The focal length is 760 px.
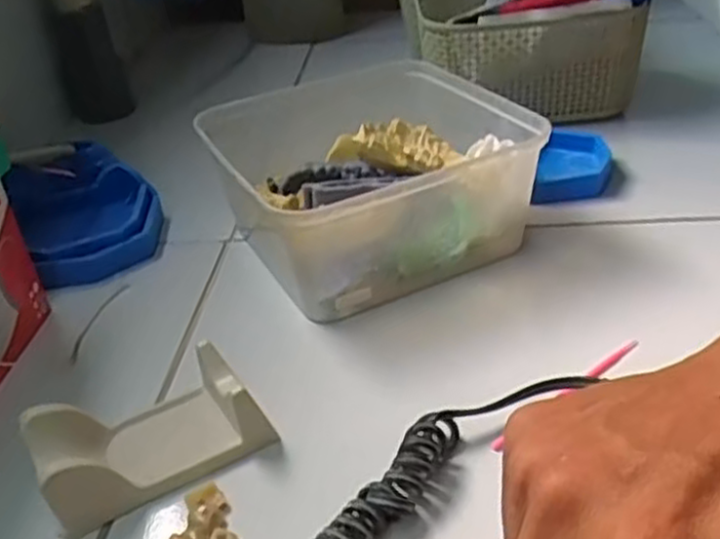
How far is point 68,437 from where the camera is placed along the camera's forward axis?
31.2cm

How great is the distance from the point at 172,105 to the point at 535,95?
0.357 m

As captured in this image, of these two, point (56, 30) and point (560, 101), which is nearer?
point (560, 101)

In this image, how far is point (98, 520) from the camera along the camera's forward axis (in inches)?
11.77

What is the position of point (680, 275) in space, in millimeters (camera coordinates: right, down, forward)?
(170, 3, 402)

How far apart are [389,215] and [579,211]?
152 mm

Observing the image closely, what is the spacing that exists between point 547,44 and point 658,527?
16.10 inches

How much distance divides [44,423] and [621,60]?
44.2 cm

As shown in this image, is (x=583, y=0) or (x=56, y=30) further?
(x=56, y=30)

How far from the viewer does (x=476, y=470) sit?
0.305 m

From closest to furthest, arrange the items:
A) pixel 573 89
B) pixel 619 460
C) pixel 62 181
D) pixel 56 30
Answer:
pixel 619 460, pixel 62 181, pixel 573 89, pixel 56 30

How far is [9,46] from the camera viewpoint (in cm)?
61.1

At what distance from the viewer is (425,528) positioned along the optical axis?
11.16 inches

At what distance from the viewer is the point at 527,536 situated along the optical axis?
201 millimetres

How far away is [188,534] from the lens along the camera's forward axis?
0.926ft

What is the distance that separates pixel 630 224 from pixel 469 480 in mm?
217

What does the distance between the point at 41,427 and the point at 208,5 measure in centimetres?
61.7

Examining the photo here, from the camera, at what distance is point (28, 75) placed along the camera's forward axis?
0.627 meters

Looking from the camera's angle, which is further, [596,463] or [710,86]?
[710,86]

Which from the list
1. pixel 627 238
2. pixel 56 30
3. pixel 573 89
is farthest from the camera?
pixel 56 30

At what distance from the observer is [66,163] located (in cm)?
49.5

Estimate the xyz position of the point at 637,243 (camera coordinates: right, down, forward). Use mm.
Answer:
(157, -15, 429)

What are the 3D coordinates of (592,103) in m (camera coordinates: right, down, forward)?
(0.171, -0.122, 0.557)
